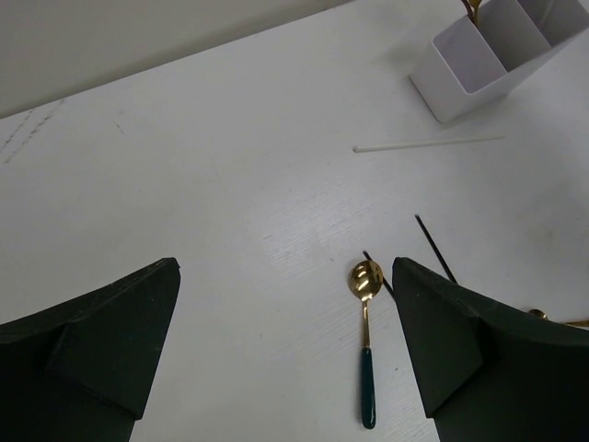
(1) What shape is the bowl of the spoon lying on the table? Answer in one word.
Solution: Oval
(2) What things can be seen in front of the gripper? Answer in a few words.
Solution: Gold spoon, thin sticks, white divided holder
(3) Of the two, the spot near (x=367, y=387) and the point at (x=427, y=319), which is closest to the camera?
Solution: the point at (x=427, y=319)
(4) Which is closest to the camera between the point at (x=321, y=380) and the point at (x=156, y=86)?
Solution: the point at (x=321, y=380)
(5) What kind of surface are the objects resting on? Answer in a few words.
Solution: A white tabletop
